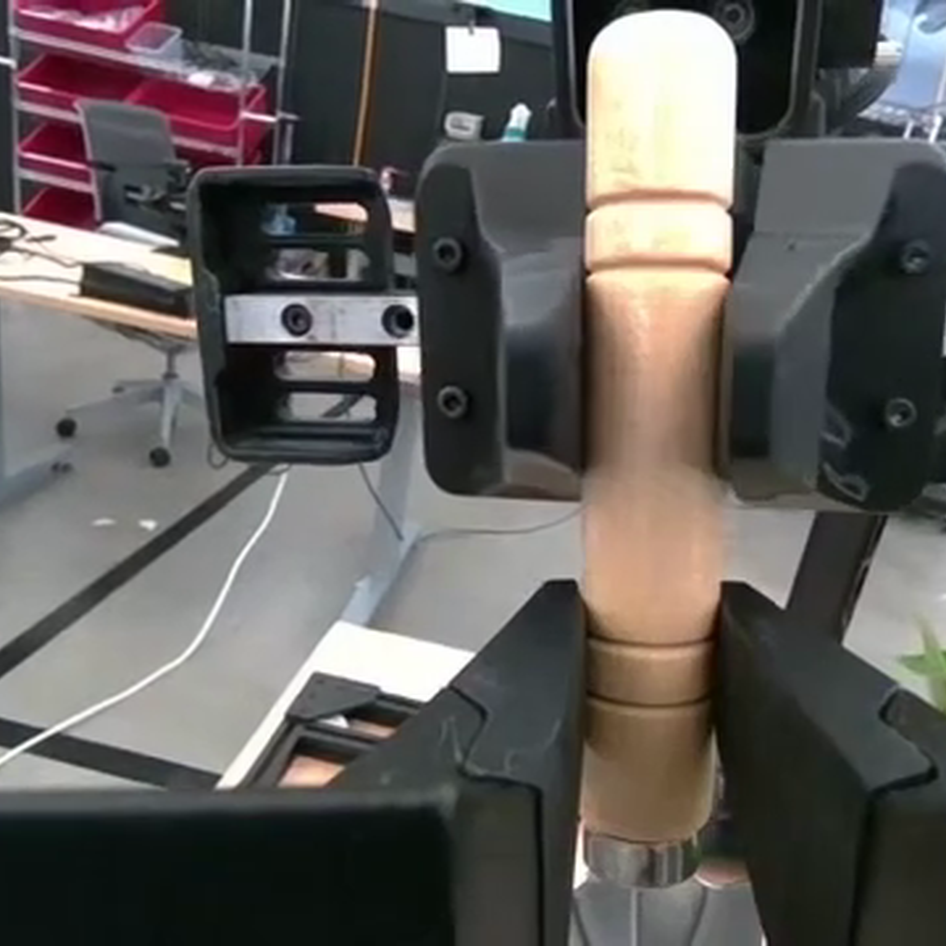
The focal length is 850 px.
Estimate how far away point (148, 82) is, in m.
4.298
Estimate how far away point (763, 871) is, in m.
0.081
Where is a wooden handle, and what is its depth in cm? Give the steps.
Position in the image: (660, 56)
Endpoints: (590, 426), (713, 427)
Span in pixels = √((713 − 590)² + (427 − 426)²) = 123 px
Physical span ≈ 1.3 cm
Distance = focal length × physical span / span in pixels = 850 × 1.3 / 123 = 9.0 cm
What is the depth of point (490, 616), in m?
2.473
